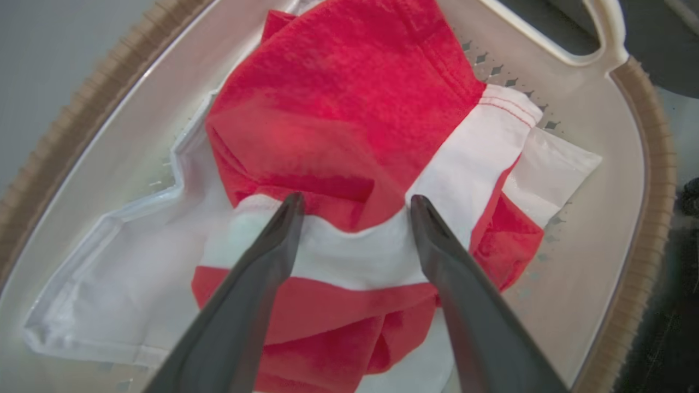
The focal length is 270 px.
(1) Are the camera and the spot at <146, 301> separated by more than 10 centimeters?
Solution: Yes.
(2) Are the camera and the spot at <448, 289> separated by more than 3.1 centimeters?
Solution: Yes.
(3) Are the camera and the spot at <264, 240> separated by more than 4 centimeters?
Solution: Yes.
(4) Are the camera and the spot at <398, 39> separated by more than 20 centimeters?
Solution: No.
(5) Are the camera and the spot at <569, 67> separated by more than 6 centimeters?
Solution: Yes.
